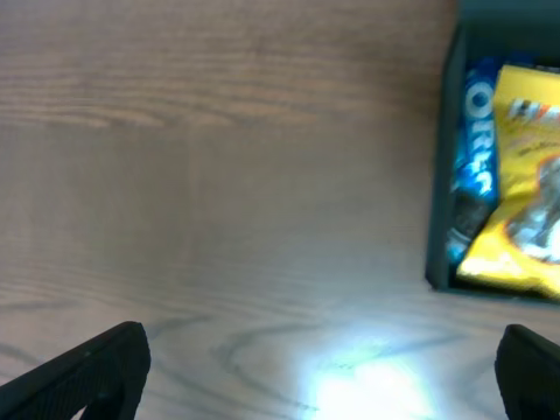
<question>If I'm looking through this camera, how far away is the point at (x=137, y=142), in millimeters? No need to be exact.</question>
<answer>390 mm, roughly.</answer>
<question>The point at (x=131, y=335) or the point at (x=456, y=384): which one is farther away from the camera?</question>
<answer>I'd go with the point at (x=456, y=384).</answer>
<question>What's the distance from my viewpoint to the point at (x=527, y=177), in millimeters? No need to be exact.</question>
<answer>The camera is 231 mm from the point at (x=527, y=177).</answer>
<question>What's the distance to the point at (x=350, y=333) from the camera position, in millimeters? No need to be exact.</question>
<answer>I'd estimate 319 mm.</answer>
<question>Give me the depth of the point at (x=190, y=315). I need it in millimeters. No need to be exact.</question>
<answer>Maybe 361 mm.</answer>
